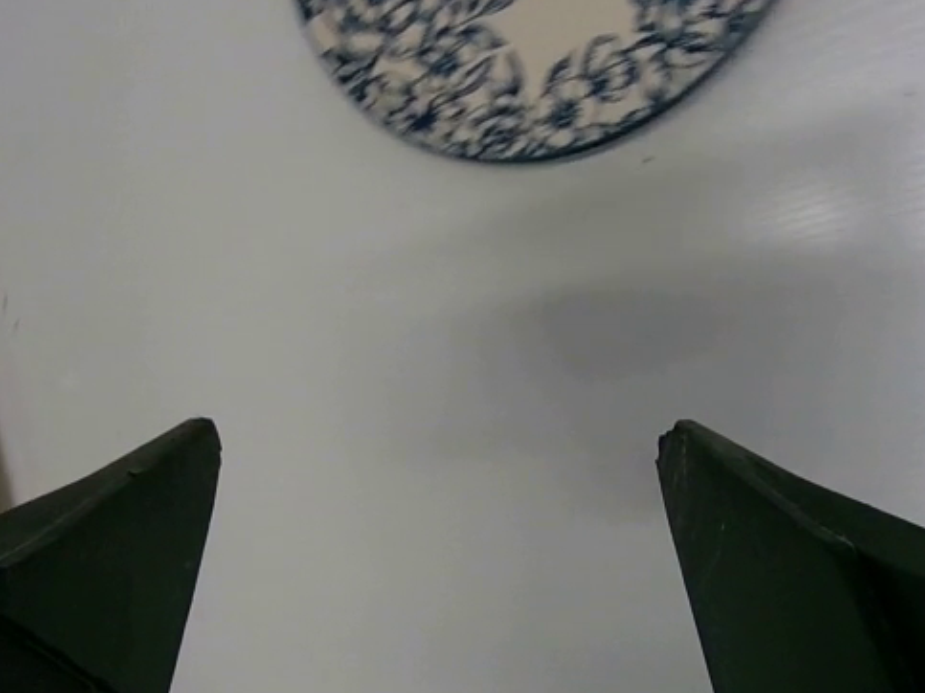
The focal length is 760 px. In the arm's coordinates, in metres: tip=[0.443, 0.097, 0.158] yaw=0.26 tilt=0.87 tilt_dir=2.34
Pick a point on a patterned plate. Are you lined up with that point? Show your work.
Patterned plate: pixel (510, 8)
Where the gripper would land if lowered vertically: (656, 334)
Error right in the image ~ -0.058 m
Error up in the image ~ 0.127 m
Image right, in the arm's axes = (cos(yaw), sin(yaw)) = (cos(0.26), sin(0.26)) = (0.966, 0.257)
Image up, in the arm's axes = (-sin(yaw), cos(yaw)) = (-0.257, 0.966)
Move = error right * image right + error up * image up = -0.058 * (0.966, 0.257) + 0.127 * (-0.257, 0.966) = (-0.089, 0.108) m
Target = tip + move = (0.443, 0.097) + (-0.089, 0.108) = (0.354, 0.205) m
Length of the move = sqrt((-0.089)**2 + 0.108**2) = 0.140 m
Lined up (within 0.02 m)? 0.140 >= 0.02, so no
